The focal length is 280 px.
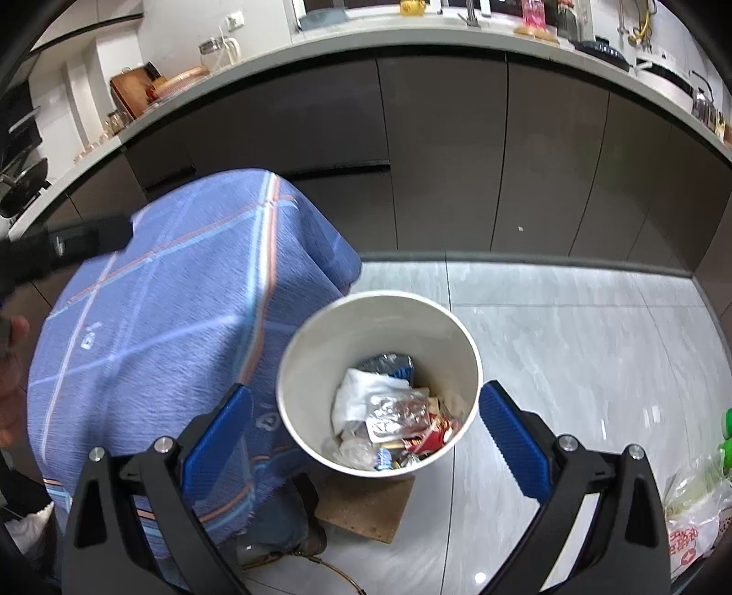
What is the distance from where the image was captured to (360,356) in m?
0.393

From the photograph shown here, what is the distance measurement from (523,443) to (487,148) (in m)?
0.803

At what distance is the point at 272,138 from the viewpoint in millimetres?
706

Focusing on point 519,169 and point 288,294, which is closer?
point 288,294

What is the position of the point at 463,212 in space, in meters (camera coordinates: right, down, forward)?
(0.307, -0.295, 0.832)

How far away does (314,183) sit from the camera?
2.695 feet

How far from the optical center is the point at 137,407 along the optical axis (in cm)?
14.5

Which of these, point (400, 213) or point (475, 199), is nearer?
point (475, 199)

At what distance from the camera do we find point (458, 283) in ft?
3.084

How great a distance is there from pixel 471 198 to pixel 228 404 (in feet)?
2.859

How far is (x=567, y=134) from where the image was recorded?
53.8 centimetres

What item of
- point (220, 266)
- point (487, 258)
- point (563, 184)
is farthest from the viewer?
point (487, 258)

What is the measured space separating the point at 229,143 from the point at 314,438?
0.877 m

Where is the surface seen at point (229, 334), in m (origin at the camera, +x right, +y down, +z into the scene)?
(-0.101, 0.022, 0.188)

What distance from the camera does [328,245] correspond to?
0.410 metres

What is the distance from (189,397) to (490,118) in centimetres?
83.2

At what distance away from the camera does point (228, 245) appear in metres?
0.255

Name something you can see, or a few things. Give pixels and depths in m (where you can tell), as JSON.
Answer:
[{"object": "silver foil blister pack", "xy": [396, 412], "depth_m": 0.354}, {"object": "blue checked cloth", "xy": [183, 293], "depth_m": 0.219}, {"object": "round cream trash bin", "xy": [316, 339], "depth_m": 0.313}, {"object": "plastic bag", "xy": [691, 517]}, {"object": "brown mat", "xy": [366, 508], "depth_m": 0.360}]
